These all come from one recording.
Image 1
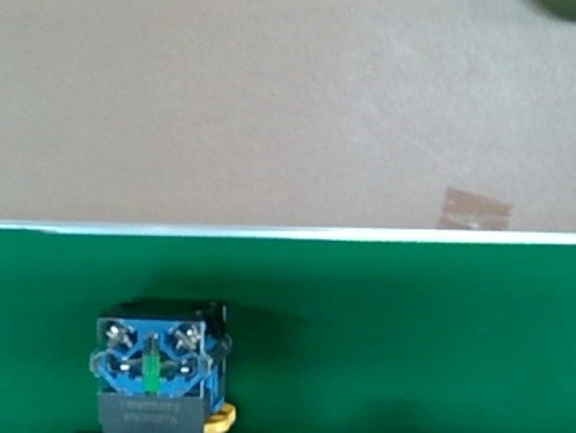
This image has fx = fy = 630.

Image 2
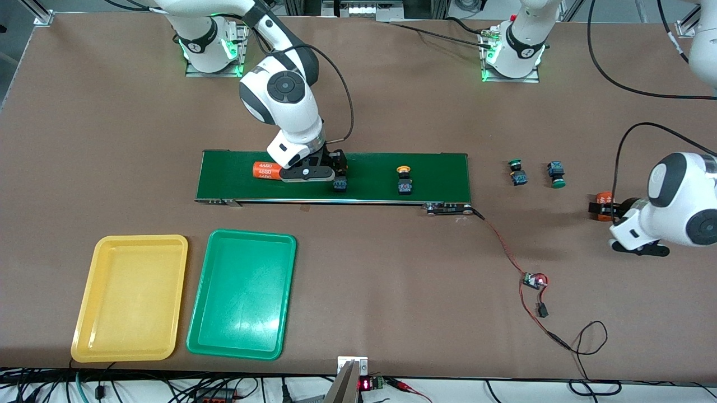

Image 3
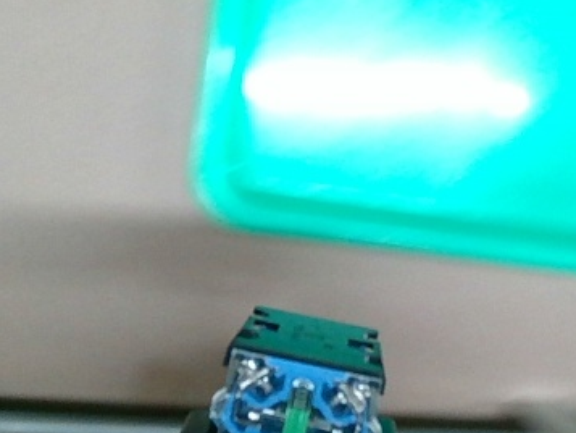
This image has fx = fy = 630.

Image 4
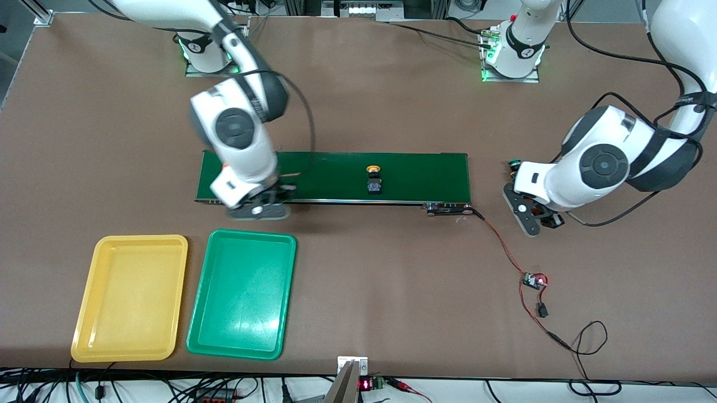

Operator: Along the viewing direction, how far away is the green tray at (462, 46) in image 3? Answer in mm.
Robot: 320
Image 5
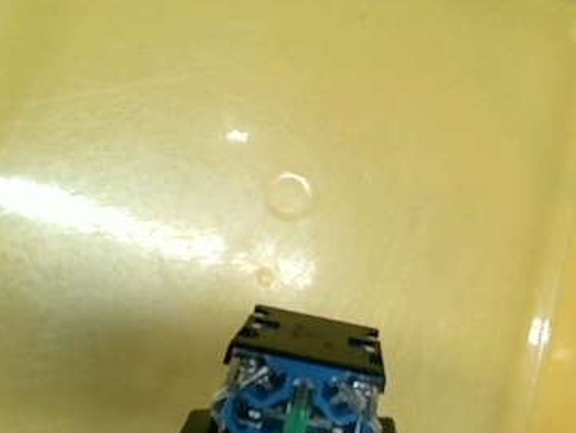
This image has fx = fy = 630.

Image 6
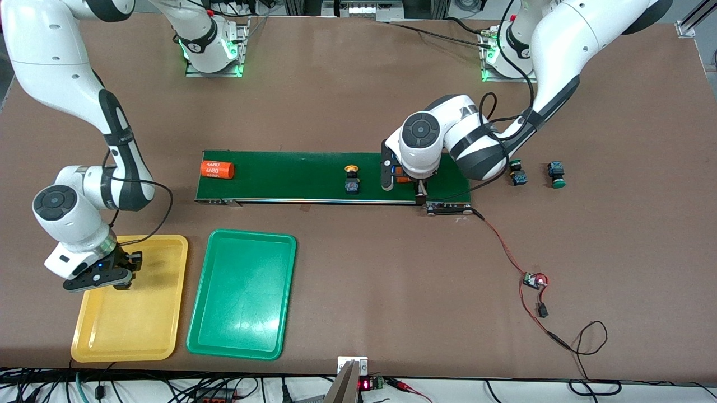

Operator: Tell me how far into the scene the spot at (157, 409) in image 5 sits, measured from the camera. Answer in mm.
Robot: 202
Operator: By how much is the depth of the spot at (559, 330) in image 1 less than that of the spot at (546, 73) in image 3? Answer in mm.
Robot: 125
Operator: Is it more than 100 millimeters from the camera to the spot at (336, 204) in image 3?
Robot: Yes
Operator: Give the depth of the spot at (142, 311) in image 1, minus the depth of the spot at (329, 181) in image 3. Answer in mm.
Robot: -130
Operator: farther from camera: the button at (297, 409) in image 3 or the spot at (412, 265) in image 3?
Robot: spot at (412, 265) in image 3
